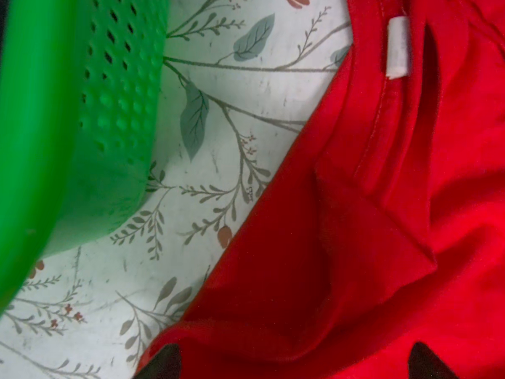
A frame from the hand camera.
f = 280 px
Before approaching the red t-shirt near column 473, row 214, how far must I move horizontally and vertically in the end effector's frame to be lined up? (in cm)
Move the gripper 8.3 centimetres to the right and 2.4 centimetres up.
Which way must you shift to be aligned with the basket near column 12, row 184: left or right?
Hmm, left.
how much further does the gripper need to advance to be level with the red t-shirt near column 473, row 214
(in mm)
48 millimetres.
